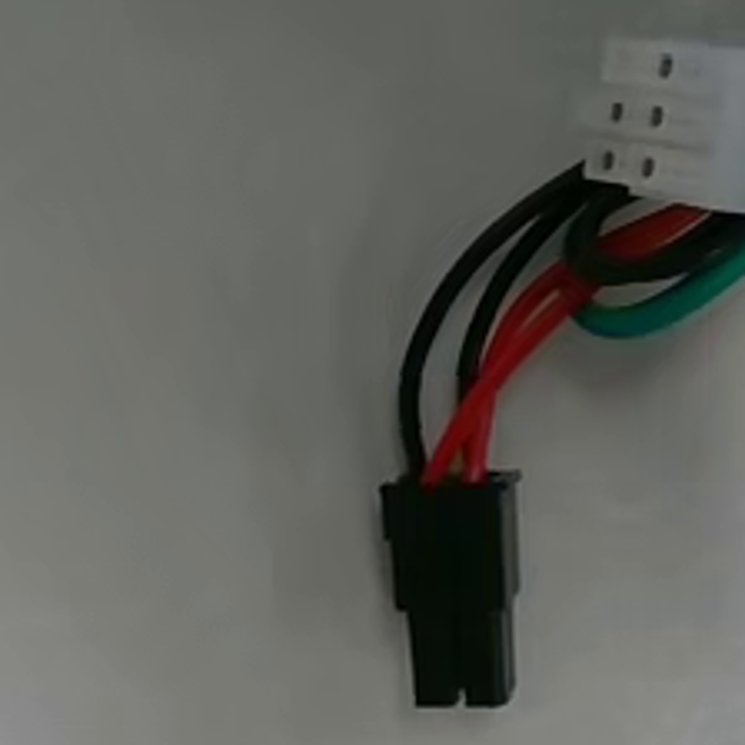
Prompt: Is the black plug on the right-hand or left-hand side of the white connector in this picture?
Response: left

Prompt: In the image, to move the black plug to the white connector, is the direction down or up?
Response: up

Prompt: Is the gripper opening of 1.2 inches wide enough to fit around the black plug?
Response: yes

